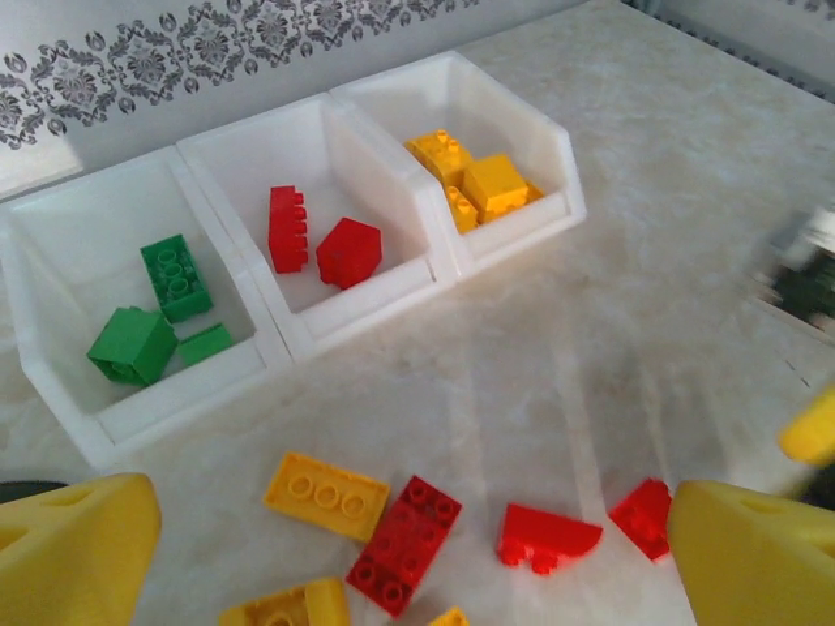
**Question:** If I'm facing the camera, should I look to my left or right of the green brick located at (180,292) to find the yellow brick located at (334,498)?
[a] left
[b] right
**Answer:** [a] left

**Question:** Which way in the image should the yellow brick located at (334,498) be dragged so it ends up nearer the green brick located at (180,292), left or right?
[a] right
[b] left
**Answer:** [b] left

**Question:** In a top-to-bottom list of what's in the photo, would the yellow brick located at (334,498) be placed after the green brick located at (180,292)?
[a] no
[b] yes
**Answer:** [b] yes

